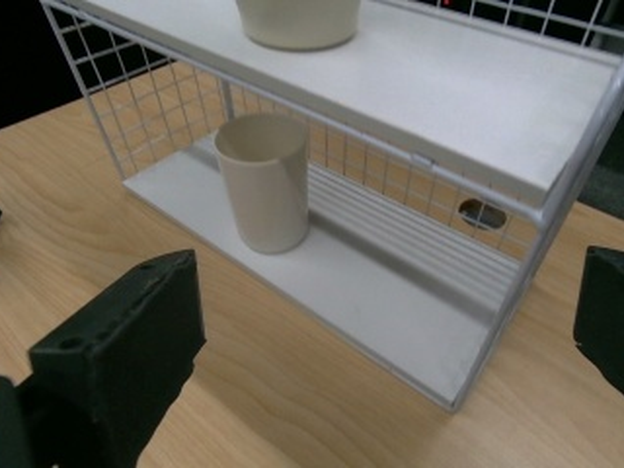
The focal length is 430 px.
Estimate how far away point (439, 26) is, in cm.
27.1
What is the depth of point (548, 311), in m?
0.364
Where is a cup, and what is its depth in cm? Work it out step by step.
Position in the image: (262, 139)
Edge pixels: (261, 114), (261, 252)
Size in the image = 252 - 114 = 138 px
True size ≈ 11.7 cm
Distance from the camera = focal length * true size / size in the image = 430 * 11.7 / 138 = 36.5 cm
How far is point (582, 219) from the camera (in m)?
0.445
